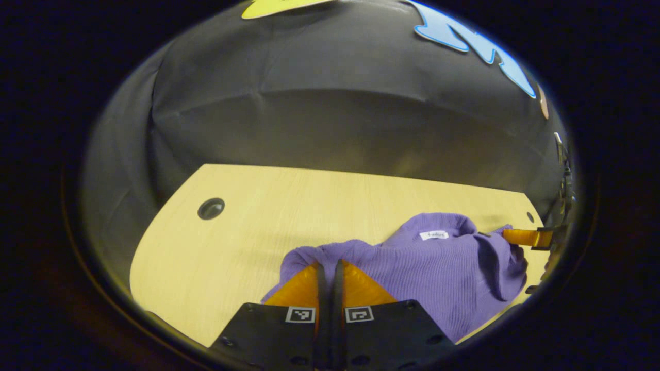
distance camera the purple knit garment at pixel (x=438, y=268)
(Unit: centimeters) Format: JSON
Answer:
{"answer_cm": 13.8}
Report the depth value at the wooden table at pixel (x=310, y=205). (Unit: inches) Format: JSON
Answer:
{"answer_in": 10.2}
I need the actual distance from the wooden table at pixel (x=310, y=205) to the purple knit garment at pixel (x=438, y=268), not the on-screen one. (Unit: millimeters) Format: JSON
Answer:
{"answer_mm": 210}
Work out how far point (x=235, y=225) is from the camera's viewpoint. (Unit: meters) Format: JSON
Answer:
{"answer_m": 0.215}
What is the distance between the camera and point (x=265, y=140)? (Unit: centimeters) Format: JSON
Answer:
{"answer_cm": 29.9}
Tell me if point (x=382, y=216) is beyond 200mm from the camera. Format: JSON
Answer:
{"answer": true}
